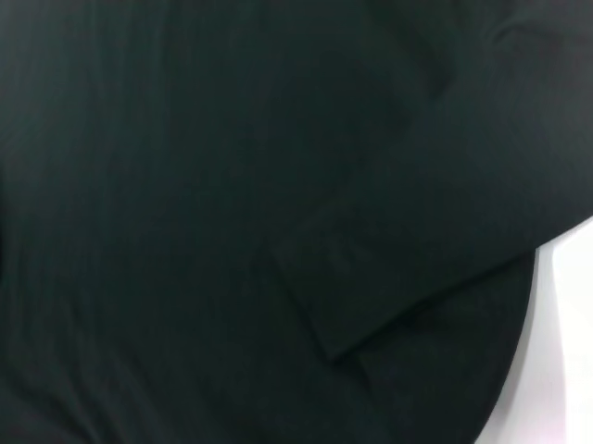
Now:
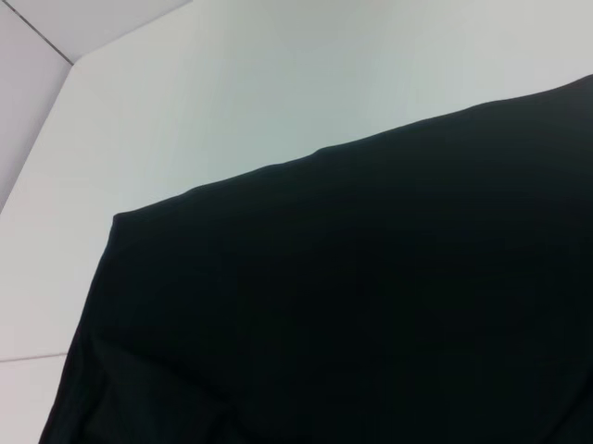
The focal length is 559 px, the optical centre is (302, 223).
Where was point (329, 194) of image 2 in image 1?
out of view
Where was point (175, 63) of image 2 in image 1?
out of view
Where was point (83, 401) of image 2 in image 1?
out of view
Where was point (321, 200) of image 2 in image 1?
out of view
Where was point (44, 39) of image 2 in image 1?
out of view
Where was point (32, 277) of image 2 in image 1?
out of view
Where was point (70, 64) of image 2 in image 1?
out of view
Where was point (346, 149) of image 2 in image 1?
out of view
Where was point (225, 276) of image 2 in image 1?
out of view
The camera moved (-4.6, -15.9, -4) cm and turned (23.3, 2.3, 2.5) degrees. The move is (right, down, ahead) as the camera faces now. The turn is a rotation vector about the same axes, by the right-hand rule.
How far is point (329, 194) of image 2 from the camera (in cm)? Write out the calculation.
Same point in image 1: out of view, so can't triangulate
Depth ≈ 50.8 cm
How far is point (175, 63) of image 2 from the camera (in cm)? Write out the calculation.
Same point in image 1: out of view, so can't triangulate
Depth ≈ 83.6 cm
